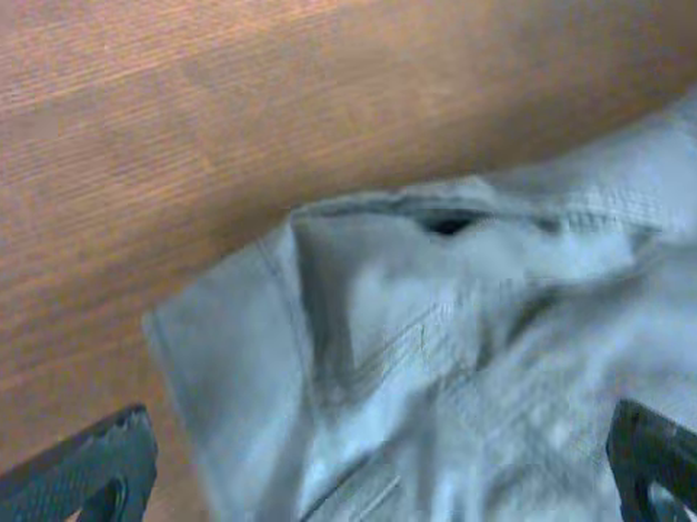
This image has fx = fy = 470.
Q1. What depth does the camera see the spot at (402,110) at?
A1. 0.206 m

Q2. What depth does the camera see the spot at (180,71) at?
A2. 0.205 m

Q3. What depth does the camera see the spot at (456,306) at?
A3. 0.169 m

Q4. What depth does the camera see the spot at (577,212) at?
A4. 0.171 m

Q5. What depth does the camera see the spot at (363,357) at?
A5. 0.160 m

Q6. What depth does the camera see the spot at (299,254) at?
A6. 0.166 m

